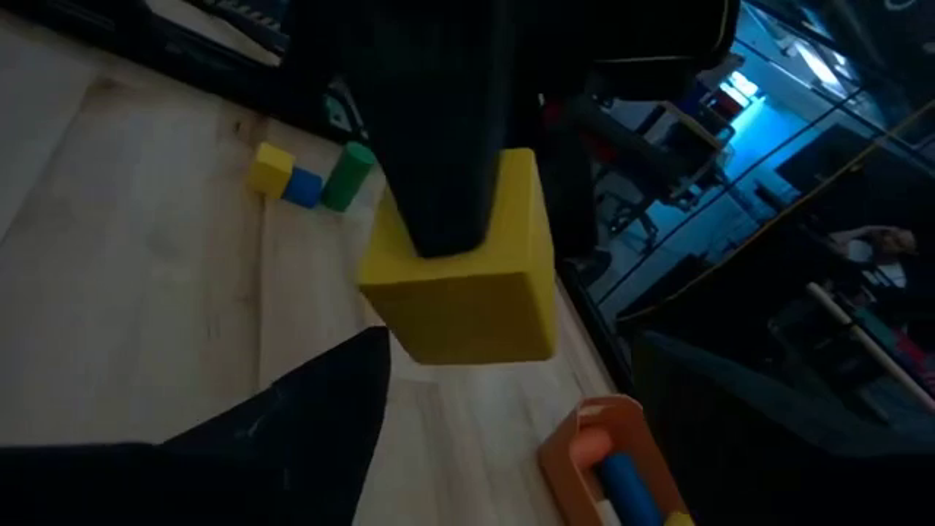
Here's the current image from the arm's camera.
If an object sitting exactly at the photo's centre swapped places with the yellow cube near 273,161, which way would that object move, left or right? left
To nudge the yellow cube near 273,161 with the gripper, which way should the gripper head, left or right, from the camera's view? left
